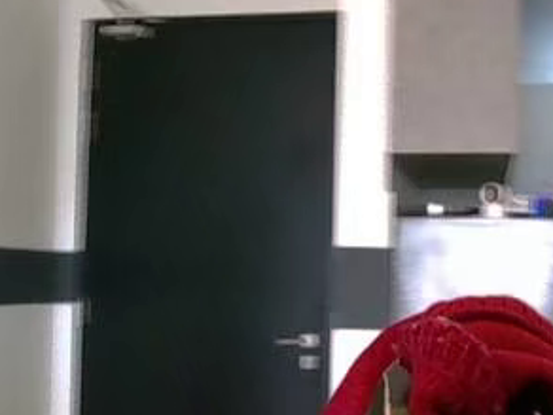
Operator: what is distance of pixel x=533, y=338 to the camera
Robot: Approximately 10 cm.
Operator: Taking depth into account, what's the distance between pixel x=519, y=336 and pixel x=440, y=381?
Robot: About 2 cm.
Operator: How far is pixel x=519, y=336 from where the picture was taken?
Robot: That's 9 cm.
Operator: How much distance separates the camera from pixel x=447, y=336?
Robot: Depth: 8 cm.
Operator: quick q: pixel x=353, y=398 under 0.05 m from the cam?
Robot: Nope.
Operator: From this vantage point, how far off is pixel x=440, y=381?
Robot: 8 cm or so.
